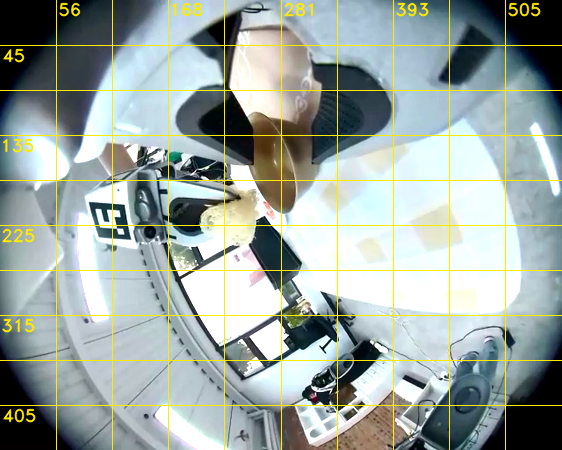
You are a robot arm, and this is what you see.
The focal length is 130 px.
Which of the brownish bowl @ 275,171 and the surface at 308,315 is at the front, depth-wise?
the brownish bowl @ 275,171
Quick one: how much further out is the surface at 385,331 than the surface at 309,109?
117.6 centimetres
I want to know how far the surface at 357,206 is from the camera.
12.2 centimetres
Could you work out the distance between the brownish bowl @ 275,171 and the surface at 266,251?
25.0 centimetres
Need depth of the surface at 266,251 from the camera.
38.1 centimetres
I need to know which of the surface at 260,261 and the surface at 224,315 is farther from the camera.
the surface at 224,315
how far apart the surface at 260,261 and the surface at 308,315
292.8 centimetres
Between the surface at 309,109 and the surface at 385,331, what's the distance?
242.3 centimetres
